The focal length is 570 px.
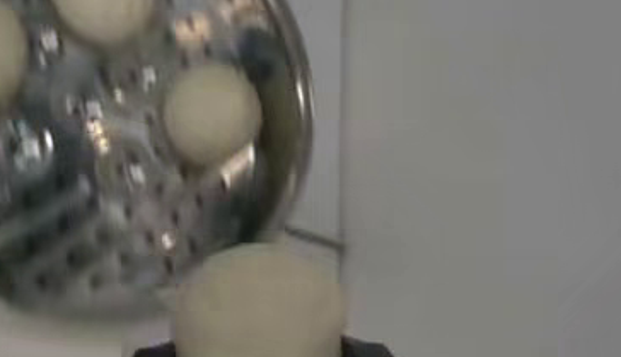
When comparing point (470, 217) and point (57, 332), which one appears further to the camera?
point (470, 217)

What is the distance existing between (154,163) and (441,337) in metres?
0.310

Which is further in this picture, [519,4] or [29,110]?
[519,4]

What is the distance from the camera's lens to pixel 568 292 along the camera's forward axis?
0.448 metres

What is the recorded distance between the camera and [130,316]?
1.017 ft

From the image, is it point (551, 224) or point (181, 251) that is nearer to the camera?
point (181, 251)

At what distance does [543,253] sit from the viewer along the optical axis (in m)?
0.472

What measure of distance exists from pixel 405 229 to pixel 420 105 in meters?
0.133

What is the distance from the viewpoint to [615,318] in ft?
1.369

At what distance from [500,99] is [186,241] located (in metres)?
0.318

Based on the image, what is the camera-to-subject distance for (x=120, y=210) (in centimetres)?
37.6

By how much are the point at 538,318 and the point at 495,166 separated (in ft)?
0.451

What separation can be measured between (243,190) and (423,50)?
328mm

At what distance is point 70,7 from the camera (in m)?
0.361

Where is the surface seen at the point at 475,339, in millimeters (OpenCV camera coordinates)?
(141, 140, 503)

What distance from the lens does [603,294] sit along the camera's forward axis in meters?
0.428

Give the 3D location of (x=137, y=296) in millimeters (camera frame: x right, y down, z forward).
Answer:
(-117, 79, 366)

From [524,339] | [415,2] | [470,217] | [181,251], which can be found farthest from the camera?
[415,2]

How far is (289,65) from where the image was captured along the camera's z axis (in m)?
0.400

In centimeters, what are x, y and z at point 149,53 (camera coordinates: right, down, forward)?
(-11.9, -9.1, 40.8)

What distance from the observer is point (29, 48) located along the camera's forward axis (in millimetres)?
360

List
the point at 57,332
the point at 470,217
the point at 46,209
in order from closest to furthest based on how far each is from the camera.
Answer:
the point at 57,332 → the point at 46,209 → the point at 470,217

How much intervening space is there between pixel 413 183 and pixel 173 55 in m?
0.298
